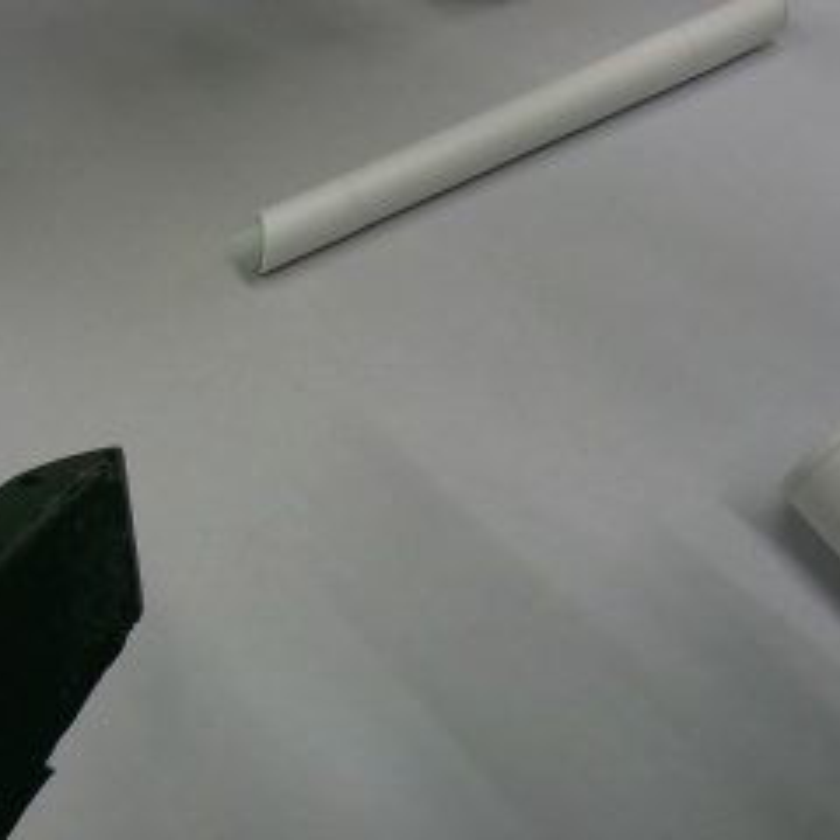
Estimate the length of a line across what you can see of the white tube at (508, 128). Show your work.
True size ≈ 1.3 cm
Edges: (498, 106), (522, 157)
Size in pixels = √((522 - 498)² + (157 - 106)²) = 56 px
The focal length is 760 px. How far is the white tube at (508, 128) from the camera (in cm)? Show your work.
Distance from the camera = focal length · true size / size in pixels = 760 · 1.3 / 56 = 17.6 cm
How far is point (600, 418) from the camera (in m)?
0.145
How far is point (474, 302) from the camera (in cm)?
16.3
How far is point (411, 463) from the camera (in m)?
0.145
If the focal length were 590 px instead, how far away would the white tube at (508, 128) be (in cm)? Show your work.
Distance from the camera = focal length · true size / size in pixels = 590 · 1.3 / 56 = 13.7 cm
